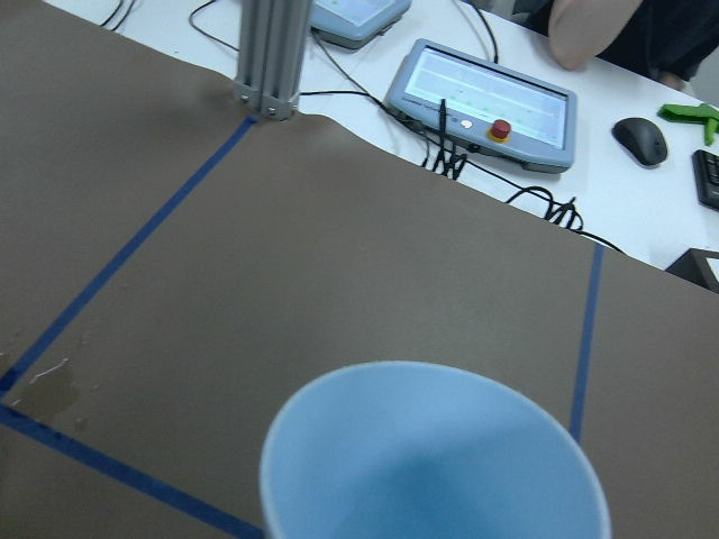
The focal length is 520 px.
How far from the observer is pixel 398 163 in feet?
1.864

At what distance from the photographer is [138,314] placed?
39.6cm

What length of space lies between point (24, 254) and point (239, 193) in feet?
0.600

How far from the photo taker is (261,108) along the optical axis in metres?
0.559

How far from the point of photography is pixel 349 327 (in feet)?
1.413

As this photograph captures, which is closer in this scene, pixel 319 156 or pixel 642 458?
pixel 642 458

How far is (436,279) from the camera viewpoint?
482mm

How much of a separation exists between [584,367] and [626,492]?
0.105m

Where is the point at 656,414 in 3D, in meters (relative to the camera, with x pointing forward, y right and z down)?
(0.444, 0.255, 0.127)

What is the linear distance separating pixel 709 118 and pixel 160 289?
1055 mm

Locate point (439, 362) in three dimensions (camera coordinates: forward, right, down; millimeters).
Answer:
(430, 66, 78)

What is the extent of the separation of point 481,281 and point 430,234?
6.8cm

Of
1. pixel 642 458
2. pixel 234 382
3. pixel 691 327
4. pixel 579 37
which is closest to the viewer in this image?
pixel 234 382

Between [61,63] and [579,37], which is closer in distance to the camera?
[61,63]

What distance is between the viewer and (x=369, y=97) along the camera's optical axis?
815mm

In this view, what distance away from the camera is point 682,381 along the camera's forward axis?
18.58 inches

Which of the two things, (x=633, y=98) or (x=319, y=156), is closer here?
(x=319, y=156)

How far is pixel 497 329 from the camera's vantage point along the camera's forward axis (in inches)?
18.18

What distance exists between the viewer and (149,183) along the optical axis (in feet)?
1.562

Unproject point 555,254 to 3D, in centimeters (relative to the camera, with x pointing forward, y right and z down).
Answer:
(53.6, 20.2, -1.4)

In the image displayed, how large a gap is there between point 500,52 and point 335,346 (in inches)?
31.55

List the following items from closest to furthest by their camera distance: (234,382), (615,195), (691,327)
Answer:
(234,382)
(691,327)
(615,195)

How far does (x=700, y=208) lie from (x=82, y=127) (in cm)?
87.8
